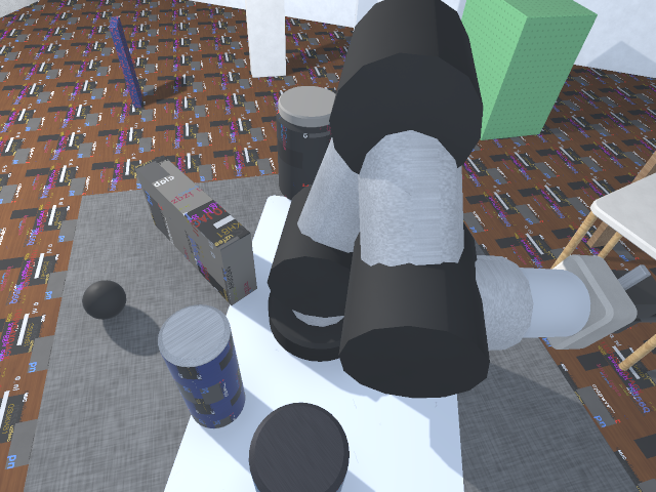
Operator: The ball @ column 104, row 299 is how far from the camera, in centimetres?
Robot: 44.3 cm
Operator: depth from camera for the jar @ column 302, row 135
In centimetres, please.
Robot: 52.2 cm
Operator: Find the depth of the spot at column 565, row 221. In centimetres, please.
Robot: 199.9 cm
Operator: Which is further into the scene, the box @ column 199, row 229 or the can @ column 204, row 364?
Robot: the box
Operator: Compared with the spot at column 6, row 368, is the spot at column 328, row 491 closer to the camera?
Robot: yes
Operator: In this image, which is closer: the spot at column 111, row 224 or the spot at column 391, row 399?
Robot: the spot at column 391, row 399
Operator: What's the depth to the spot at column 277, row 315, in centimetres?
Robot: 44.4 cm
Operator: In three-dimensional space, how far apart are the jar @ column 302, row 135 and the can @ column 204, row 364, in centimetres?
Robot: 31.6 cm
